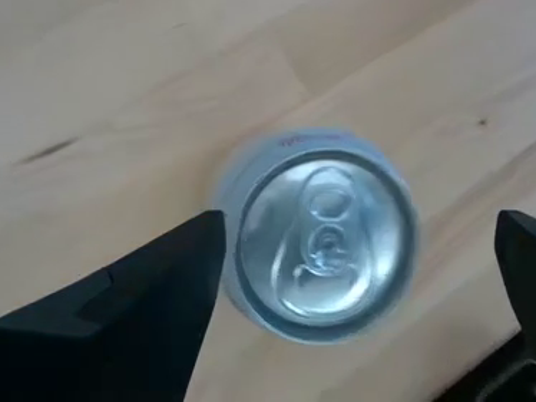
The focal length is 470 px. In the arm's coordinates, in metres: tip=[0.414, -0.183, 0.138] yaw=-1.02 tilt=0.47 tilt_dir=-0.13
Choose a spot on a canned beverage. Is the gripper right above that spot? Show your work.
Canned beverage: at (311, 194)
Where the gripper would land: (328, 218)
Error right in the image ≈ -0.005 m
Error up in the image ≈ 0.008 m
Image right, in the arm's axes = (cos(yaw), sin(yaw)) = (cos(-1.02), sin(-1.02)) = (0.523, -0.852)
Image up, in the arm's axes = (-sin(yaw), cos(yaw)) = (0.852, 0.523)
Move = error right × image right + error up × image up = -0.005 × (0.523, -0.852) + 0.008 × (0.852, 0.523) = (0.004, 0.008) m
New position = tip + move = (0.414, -0.183) + (0.004, 0.008) = (0.418, -0.175) m
Distance to move = √(0.004² + 0.008²) = 0.009 m
Lined up (within 0.02 m)? 0.009 < 0.02, so yes
